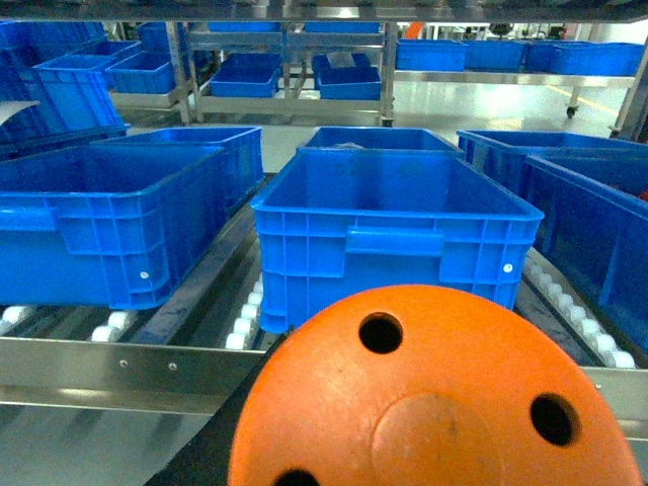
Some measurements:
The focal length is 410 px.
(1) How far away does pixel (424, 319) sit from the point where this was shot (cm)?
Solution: roughly 8.0cm
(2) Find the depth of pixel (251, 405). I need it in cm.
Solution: roughly 7.3cm
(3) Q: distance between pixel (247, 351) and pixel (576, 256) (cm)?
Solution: roughly 54.0cm
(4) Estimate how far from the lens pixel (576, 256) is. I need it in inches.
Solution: roughly 25.8in
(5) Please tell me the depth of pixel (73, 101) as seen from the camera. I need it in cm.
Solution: roughly 108.4cm
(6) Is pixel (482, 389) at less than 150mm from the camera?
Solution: yes
